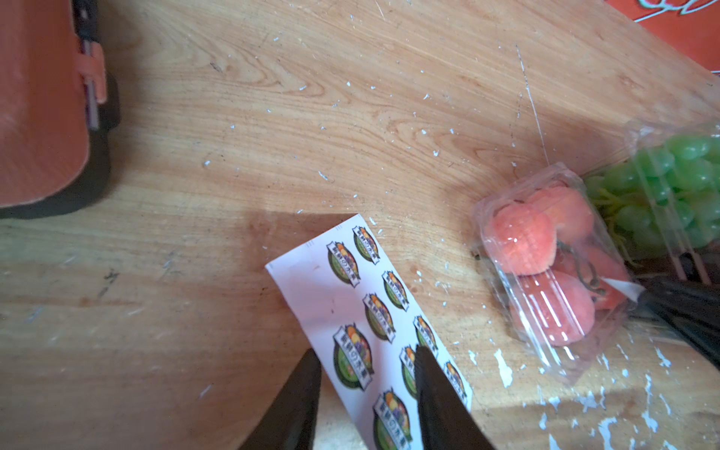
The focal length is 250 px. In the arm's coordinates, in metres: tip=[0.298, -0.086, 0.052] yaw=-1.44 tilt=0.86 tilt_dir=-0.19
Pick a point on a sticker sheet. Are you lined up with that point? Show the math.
Sticker sheet: pixel (366, 325)
Going straight down, the gripper lands at: (364, 360)
Gap right in the picture: about 0.001 m
Gap up in the picture: about 0.011 m
Picture right, in the arm's axes = (cos(yaw), sin(yaw)) = (cos(-1.44), sin(-1.44)) = (0.130, -0.991)
Picture up, in the arm's axes = (-sin(yaw), cos(yaw)) = (0.991, 0.130)
Move = gap right * picture right + gap up * picture up = 0.001 * (0.130, -0.991) + 0.011 * (0.991, 0.130) = (0.011, 0.000) m
Goal = tip + move = (0.298, -0.086) + (0.011, 0.000) = (0.309, -0.086) m
Length of the move = sqrt(0.011^2 + 0.000^2) = 0.011 m
Lined up (within 0.02 m)? 0.011 < 0.02, so yes
